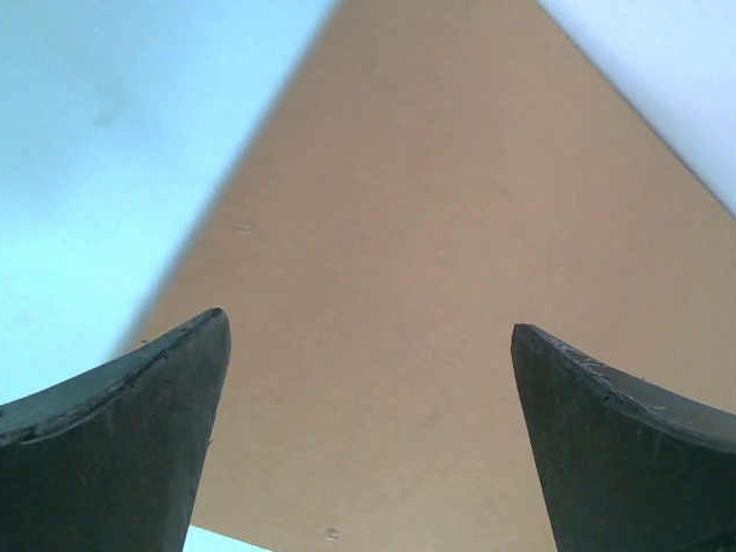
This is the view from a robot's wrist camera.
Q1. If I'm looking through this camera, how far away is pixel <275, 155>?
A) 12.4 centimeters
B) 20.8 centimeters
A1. B) 20.8 centimeters

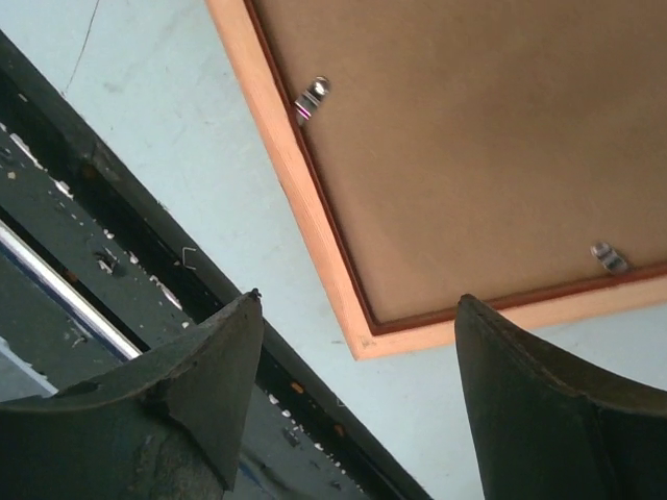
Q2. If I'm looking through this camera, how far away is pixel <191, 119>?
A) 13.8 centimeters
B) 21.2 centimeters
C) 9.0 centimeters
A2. B) 21.2 centimeters

